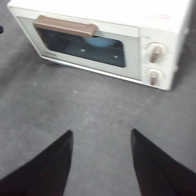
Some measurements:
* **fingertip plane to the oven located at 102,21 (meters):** 0.276
